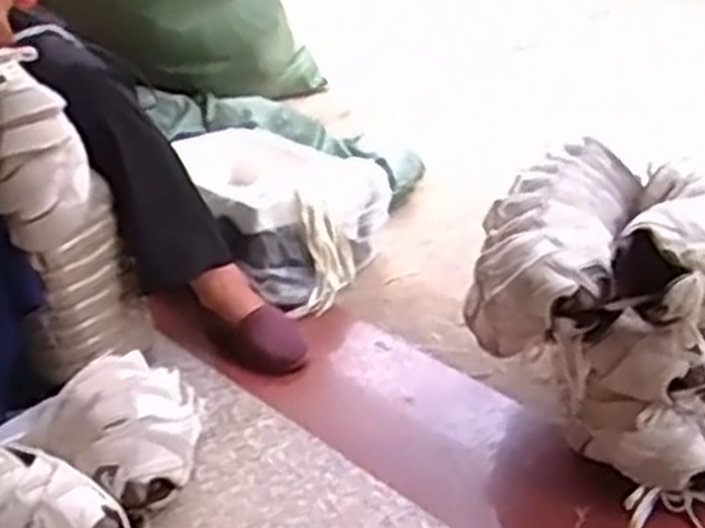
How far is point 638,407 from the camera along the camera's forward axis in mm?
1068

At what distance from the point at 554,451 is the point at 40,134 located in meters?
0.748

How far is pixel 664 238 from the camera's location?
3.245 ft

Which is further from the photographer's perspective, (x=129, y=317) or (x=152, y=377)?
(x=129, y=317)

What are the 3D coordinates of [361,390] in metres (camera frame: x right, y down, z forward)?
(0.015, 0.176, 1.365)

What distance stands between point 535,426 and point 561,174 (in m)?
0.322

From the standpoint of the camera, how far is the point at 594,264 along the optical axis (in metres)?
1.050

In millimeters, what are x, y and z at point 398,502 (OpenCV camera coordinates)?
(57, 287, 1175)

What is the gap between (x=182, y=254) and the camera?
4.715 feet

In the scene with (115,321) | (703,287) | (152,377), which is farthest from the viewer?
(115,321)

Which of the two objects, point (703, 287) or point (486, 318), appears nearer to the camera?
point (703, 287)

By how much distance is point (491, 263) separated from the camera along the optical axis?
1169 mm

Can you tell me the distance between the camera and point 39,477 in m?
1.132

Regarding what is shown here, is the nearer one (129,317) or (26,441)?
(26,441)

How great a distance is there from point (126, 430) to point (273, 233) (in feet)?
1.481

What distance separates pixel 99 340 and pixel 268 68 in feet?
3.693

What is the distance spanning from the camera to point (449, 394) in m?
1.327

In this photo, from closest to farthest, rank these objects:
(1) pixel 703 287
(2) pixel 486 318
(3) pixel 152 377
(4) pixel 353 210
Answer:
1. (1) pixel 703 287
2. (2) pixel 486 318
3. (3) pixel 152 377
4. (4) pixel 353 210

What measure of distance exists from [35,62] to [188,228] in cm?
29.3

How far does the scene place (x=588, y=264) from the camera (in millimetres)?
1052

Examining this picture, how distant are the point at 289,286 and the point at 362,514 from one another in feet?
1.520

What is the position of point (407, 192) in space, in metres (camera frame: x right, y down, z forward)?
(0.109, -0.138, 1.890)

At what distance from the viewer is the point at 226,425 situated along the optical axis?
1.337 m
